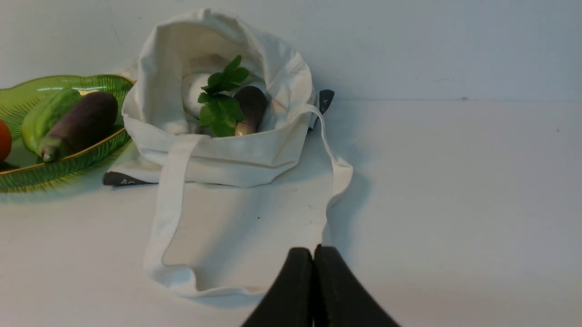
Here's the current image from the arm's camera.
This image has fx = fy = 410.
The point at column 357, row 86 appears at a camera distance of 55.4 centimetres.
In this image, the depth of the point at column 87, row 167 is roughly 42.4 centimetres.
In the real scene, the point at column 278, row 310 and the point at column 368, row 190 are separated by 33.1 centimetres, point to point.
